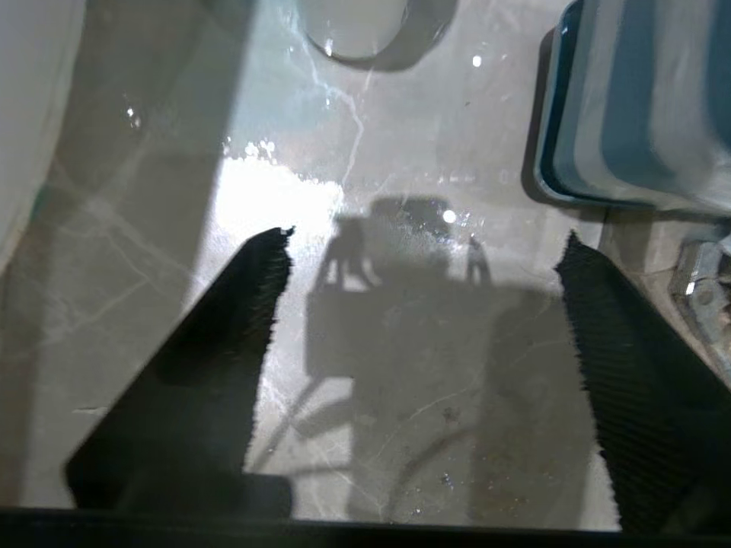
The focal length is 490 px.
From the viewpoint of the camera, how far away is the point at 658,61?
6.77 inches

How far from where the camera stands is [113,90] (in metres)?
0.24

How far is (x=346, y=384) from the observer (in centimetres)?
27.7

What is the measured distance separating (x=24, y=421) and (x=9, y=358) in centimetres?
3.6

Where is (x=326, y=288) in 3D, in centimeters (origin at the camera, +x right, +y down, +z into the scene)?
(-2.4, 0.8, 26.7)

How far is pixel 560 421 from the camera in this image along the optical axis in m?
0.29

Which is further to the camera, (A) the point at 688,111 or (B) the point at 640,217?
(B) the point at 640,217

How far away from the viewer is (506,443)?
291 millimetres

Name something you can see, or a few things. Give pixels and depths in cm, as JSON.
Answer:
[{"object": "glossy floor", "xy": [391, 365], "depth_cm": 27.7}]

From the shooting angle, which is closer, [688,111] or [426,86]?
[688,111]

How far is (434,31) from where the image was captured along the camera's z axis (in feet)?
0.83

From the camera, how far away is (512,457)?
29.3 centimetres

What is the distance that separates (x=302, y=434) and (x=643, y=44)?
0.822 ft

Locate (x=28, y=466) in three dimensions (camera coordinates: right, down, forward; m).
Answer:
(-0.188, 0.107, 0.268)

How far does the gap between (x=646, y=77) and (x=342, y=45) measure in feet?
0.47

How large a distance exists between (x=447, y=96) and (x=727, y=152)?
145mm

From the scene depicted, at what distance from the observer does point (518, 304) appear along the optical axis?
27.8 cm

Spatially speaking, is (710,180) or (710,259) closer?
(710,180)
